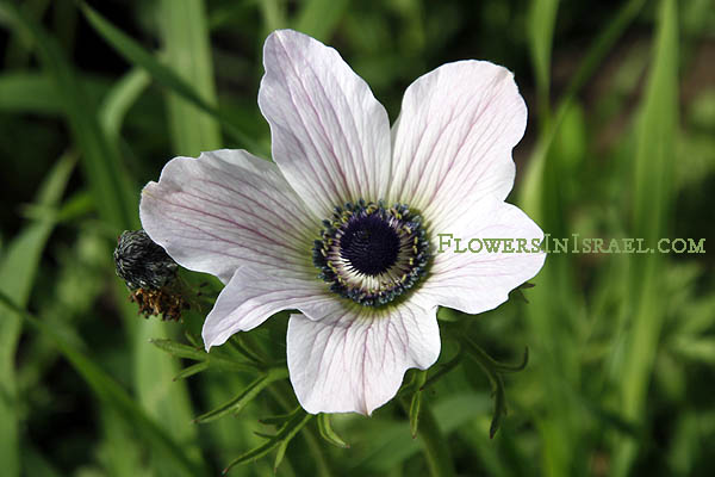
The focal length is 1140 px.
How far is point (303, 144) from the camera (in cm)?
15.4
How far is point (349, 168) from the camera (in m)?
0.158
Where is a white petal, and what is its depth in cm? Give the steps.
Location: (323, 123)
Opposite edges: (280, 30), (356, 197)
Size in the image = sqrt((356 - 280)^2 + (197 - 30)^2) = 183 px
Actual size ≈ 2.5 cm
Depth = focal length * actual size / size in the image = 1140 * 2.5 / 183 = 15.6 cm
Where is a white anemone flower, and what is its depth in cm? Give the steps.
Location: (352, 220)
Opposite edges: (205, 323), (523, 123)
Size in the image = sqrt((523 - 205)^2 + (323 - 123)^2) = 376 px
Actual size ≈ 4.9 cm
Depth = focal length * actual size / size in the image = 1140 * 4.9 / 376 = 14.9 cm
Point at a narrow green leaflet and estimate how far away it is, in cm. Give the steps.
Location: (203, 355)
Opposite edges: (149, 340), (259, 370)
Size in the image = sqrt((259 - 149)^2 + (370 - 340)^2) = 114 px
Actual size ≈ 1.5 cm
Depth = focal length * actual size / size in the image = 1140 * 1.5 / 114 = 15.0 cm
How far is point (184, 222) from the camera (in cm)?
14.4
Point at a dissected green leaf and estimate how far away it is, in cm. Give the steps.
Location: (243, 396)
Opposite edges: (197, 422), (286, 370)
Size in the image = sqrt((286 - 197)^2 + (422 - 370)^2) = 103 px
Actual size ≈ 1.4 cm
Depth = focal length * actual size / size in the image = 1140 * 1.4 / 103 = 15.5 cm
